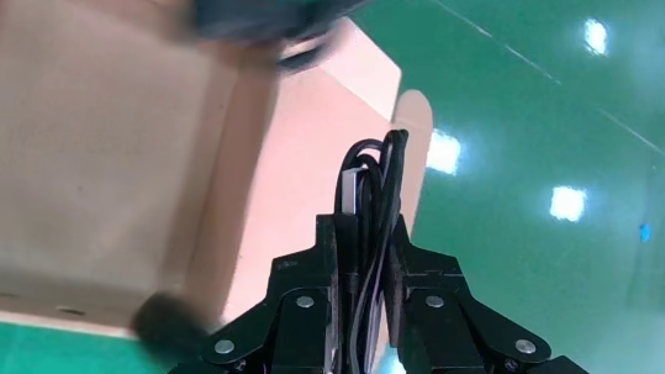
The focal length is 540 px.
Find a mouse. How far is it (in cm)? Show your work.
Location: (165, 321)
Opposite edges: (150, 352), (190, 309)
Apparent size = √((190 − 150)² + (352 − 309)²) = 59 px
True size ≈ 4.2 cm
Distance from the camera = focal length × true size ÷ apparent size = 540 × 4.2 ÷ 59 = 38.4 cm
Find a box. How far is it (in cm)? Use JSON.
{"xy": [86, 138], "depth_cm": 35.8}
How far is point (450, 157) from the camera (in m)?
0.568
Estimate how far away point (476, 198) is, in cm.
59.5
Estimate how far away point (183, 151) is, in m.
0.396
